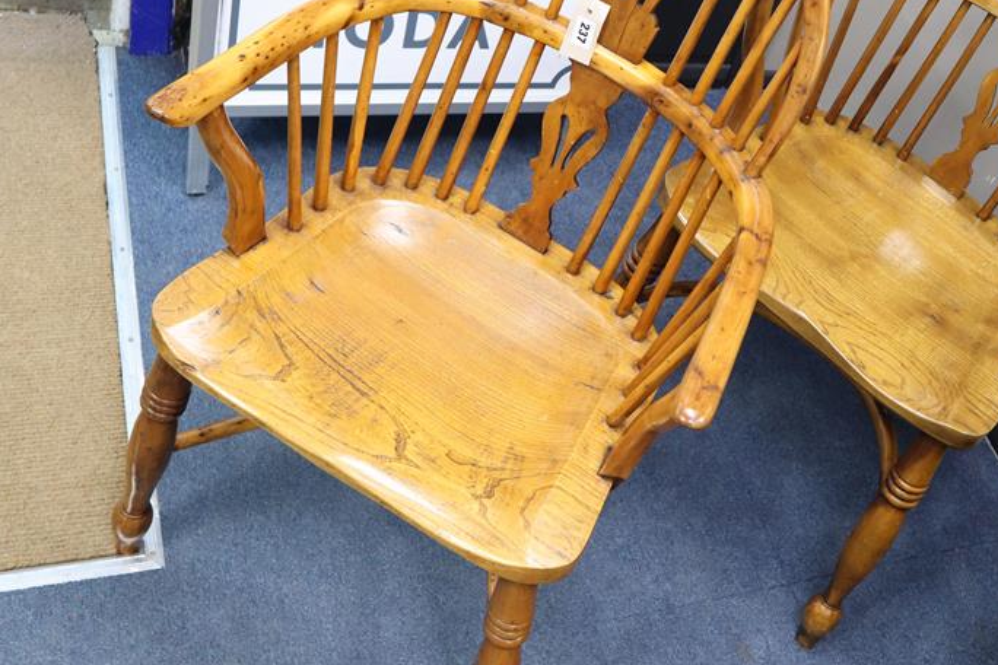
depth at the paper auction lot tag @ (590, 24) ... 1.45 meters.
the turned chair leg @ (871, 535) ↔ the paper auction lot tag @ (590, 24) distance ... 0.58 meters.
